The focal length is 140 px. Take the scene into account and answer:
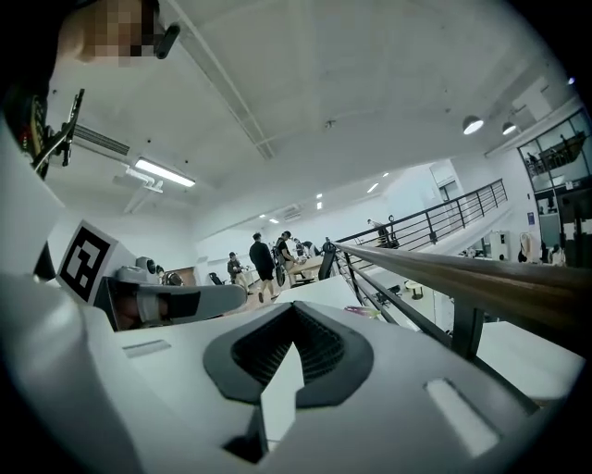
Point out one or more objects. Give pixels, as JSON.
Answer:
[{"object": "eggplant", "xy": [362, 313]}]

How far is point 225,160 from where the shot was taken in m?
2.68

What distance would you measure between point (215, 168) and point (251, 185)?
946 millimetres

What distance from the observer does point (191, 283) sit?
333.3 cm

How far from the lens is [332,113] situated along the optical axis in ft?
7.53

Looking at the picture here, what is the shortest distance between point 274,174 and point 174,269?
3.48 m

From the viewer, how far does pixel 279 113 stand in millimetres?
2045

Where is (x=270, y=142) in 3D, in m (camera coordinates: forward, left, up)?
(2.713, 0.554, 2.059)

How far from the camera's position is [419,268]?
0.937 feet

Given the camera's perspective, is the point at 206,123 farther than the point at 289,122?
No

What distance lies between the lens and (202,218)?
11.682 feet

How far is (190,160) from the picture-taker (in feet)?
7.33

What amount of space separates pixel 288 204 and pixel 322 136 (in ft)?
6.03

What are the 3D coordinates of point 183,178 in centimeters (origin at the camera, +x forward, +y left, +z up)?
(201.9, 202.4, 103.9)

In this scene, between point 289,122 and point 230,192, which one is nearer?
point 289,122

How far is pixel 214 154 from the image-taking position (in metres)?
2.38

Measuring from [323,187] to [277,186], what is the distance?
107.0 centimetres

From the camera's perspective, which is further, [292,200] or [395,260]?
[292,200]
